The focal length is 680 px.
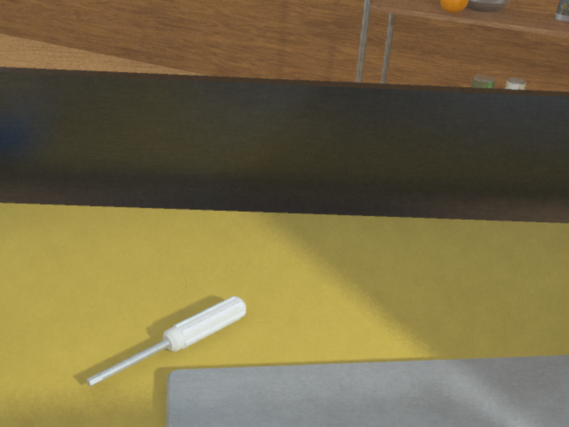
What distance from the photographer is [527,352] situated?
539mm

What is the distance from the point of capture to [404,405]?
45.9cm

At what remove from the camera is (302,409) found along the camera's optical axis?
0.449 meters

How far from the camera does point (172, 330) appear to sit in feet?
1.654

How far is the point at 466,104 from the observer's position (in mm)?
735

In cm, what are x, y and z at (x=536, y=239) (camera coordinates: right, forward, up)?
(26.2, 71.0, -2.7)

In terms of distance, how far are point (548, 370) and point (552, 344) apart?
0.176ft

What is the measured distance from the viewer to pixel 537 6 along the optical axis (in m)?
2.657

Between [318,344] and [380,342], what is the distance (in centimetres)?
4.9

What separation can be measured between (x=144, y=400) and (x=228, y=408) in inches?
2.43

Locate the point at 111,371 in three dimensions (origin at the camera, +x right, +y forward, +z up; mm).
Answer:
(-121, 469, -110)

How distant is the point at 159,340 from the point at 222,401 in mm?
95

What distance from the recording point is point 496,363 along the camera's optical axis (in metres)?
0.506

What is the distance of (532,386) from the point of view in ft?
1.592

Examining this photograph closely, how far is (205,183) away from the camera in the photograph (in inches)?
30.06

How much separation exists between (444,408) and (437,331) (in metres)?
0.105

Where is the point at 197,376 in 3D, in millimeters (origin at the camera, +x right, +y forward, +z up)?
(-61, 470, -114)
